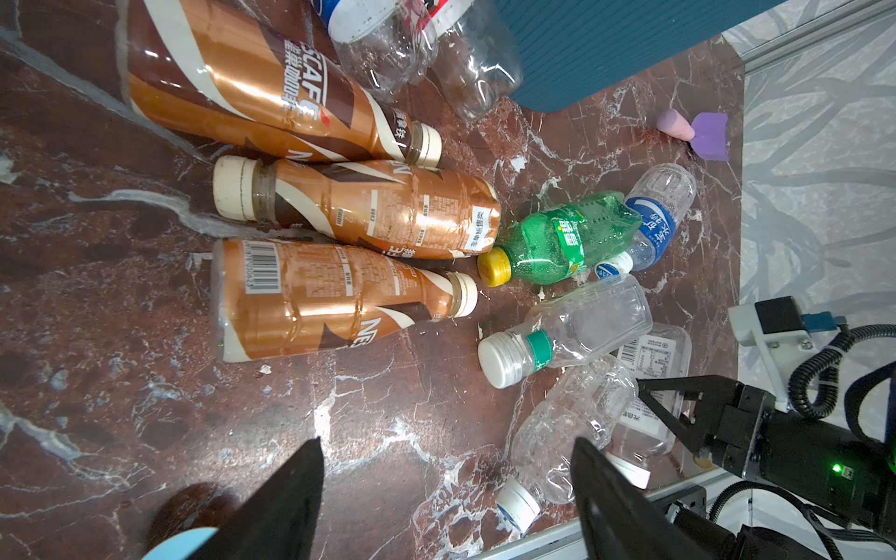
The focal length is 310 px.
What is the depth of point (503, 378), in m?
0.25
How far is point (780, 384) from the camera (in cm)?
25.4
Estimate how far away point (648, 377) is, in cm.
31.6
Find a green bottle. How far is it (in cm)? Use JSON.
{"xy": [564, 238], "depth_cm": 26.2}
